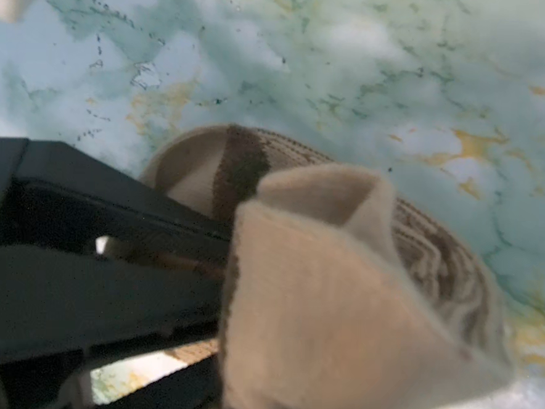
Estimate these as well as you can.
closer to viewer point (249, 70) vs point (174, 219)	point (174, 219)
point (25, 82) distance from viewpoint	17.1 cm
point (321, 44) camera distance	11.6 cm
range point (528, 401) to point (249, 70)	11.6 cm
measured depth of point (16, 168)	9.4 cm
